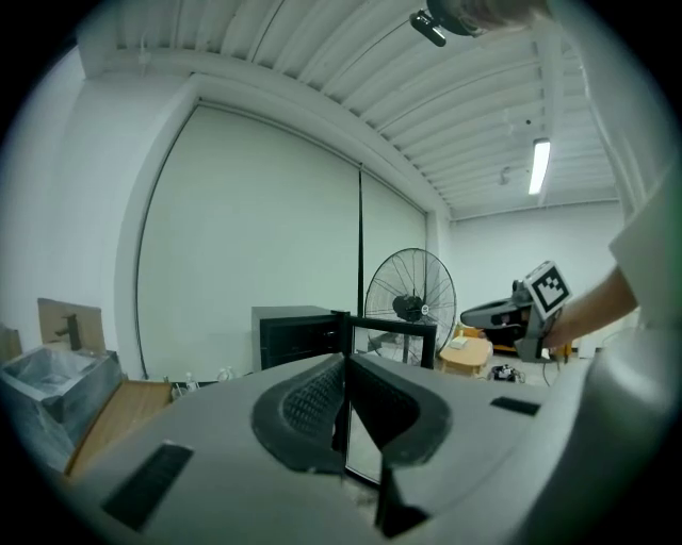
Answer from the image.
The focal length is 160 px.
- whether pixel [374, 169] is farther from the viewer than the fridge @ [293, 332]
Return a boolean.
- true
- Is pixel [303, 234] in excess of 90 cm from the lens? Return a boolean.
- true
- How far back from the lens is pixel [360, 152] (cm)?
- Maybe 151.7 cm.
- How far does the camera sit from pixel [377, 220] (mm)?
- Pixel [377, 220] sits about 1844 mm away.
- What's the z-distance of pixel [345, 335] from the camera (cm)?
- That's 69.0 cm.
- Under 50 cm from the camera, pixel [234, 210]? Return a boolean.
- false
